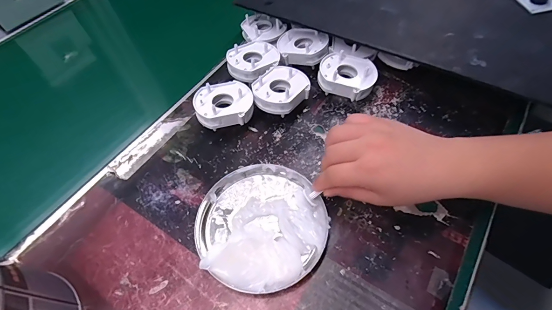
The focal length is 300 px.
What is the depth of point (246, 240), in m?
0.280
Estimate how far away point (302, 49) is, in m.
0.405
